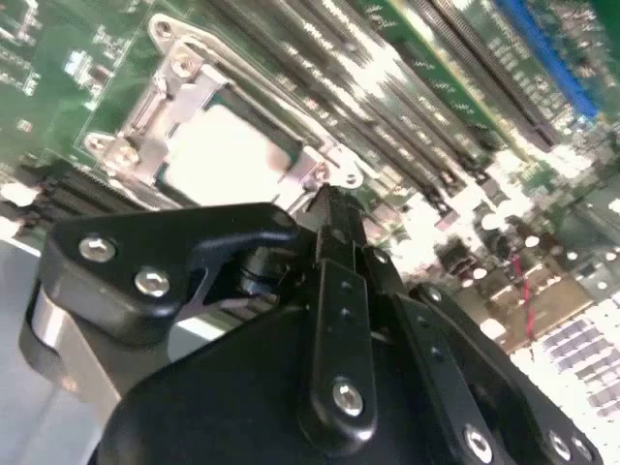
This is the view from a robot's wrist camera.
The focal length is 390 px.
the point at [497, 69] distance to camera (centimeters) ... 14.3
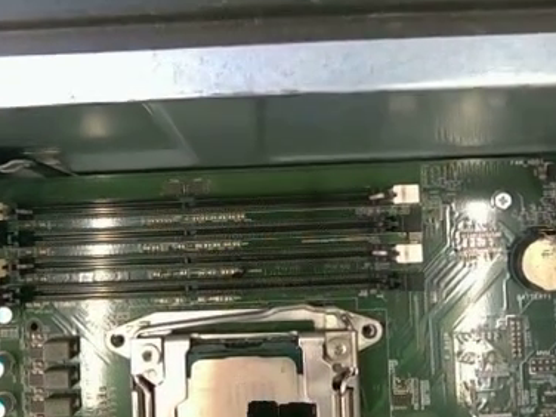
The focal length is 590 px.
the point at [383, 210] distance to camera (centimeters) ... 21.9
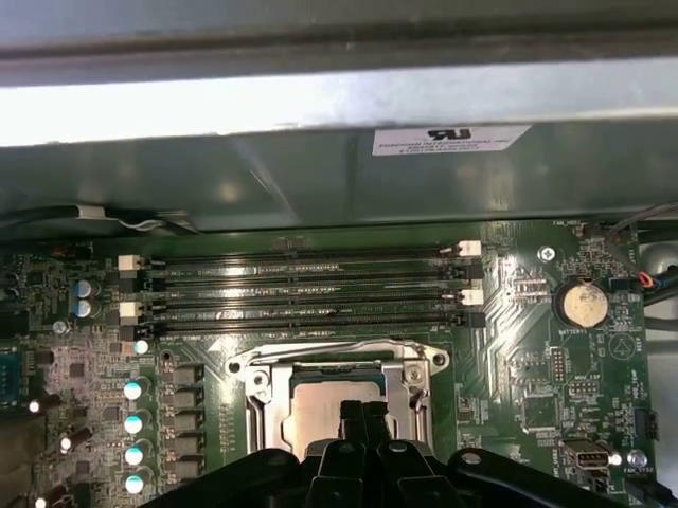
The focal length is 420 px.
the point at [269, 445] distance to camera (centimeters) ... 18.7
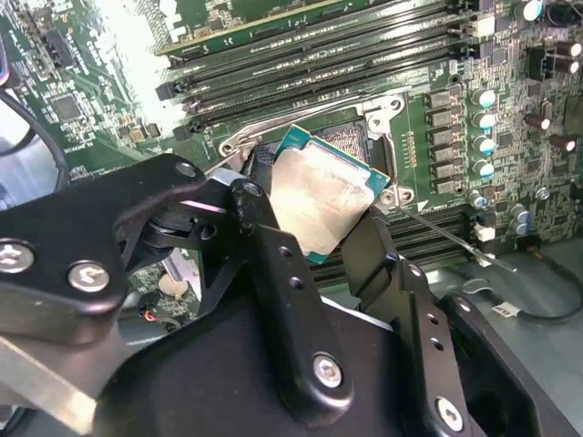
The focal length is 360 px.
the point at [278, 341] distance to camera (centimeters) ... 6.5
